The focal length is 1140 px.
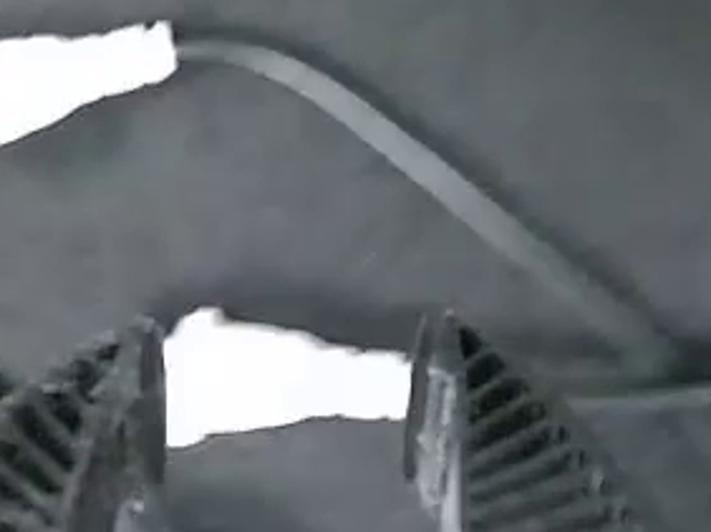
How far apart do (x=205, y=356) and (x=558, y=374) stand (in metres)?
0.06

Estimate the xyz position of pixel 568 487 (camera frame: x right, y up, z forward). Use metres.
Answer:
(0.019, -0.019, 0.104)

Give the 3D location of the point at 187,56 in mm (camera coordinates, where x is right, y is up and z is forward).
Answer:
(-26, 33, 178)

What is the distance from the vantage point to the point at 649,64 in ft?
0.56

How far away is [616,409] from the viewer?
18.6cm

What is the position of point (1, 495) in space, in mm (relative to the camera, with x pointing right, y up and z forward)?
(-31, -20, 100)

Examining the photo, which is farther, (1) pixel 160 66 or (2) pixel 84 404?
(1) pixel 160 66

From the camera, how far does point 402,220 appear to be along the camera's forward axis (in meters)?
0.18

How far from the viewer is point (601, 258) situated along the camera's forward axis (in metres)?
0.18

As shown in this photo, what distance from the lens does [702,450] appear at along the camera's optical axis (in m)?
0.19

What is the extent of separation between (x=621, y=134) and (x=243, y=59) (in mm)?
58

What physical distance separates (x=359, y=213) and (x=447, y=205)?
0.01 meters

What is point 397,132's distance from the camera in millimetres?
178

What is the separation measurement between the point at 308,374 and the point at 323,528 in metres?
0.04

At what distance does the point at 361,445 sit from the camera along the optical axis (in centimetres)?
19.3

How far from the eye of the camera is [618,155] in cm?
17.5

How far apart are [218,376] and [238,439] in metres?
0.03

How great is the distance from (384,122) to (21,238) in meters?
0.07

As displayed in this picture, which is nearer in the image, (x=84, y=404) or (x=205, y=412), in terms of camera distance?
(x=84, y=404)

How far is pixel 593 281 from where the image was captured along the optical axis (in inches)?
7.12
